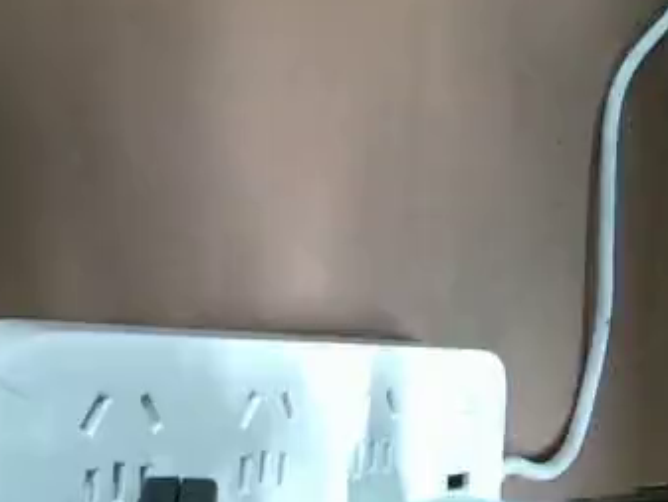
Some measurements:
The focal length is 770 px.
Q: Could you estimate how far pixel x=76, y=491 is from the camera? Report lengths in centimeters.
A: Looks like 14.1 centimeters.
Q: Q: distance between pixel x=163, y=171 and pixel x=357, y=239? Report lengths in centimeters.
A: Somewhere around 8.0 centimeters.
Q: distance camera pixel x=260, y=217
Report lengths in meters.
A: I'd estimate 0.219 meters.
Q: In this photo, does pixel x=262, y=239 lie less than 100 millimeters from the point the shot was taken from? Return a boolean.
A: false
